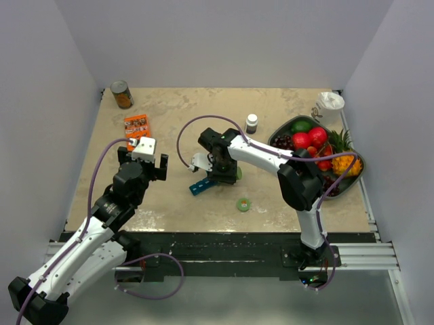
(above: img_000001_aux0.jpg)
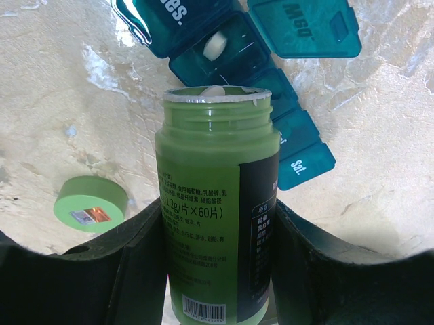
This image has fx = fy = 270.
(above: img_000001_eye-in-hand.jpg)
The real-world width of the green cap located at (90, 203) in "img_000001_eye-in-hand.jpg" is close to 4.7 centimetres.
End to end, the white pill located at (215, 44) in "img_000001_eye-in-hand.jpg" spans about 1.1 centimetres.
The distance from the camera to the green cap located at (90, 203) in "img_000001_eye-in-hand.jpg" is 18.6 centimetres.
